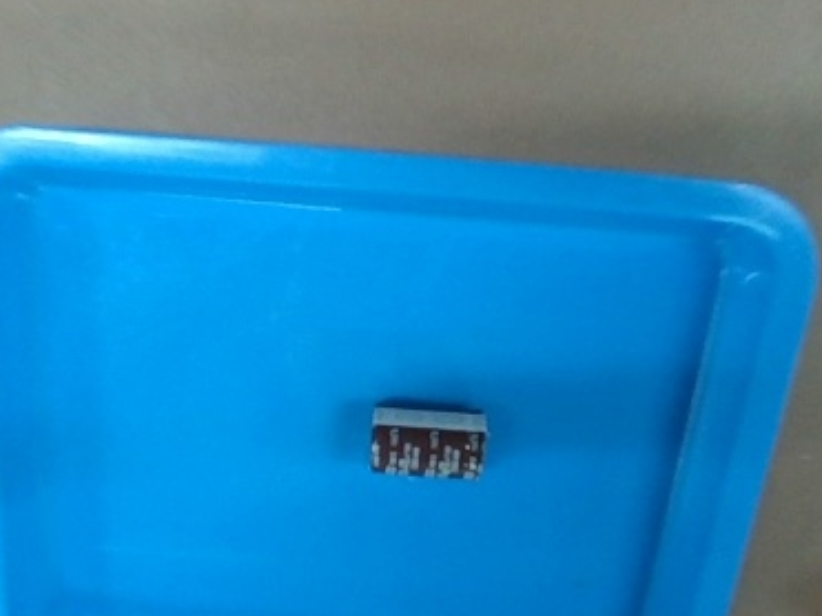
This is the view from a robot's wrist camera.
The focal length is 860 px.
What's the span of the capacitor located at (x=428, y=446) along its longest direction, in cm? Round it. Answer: About 5cm
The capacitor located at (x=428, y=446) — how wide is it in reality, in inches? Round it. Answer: About 1in
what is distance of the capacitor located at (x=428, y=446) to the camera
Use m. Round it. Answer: About 0.35m
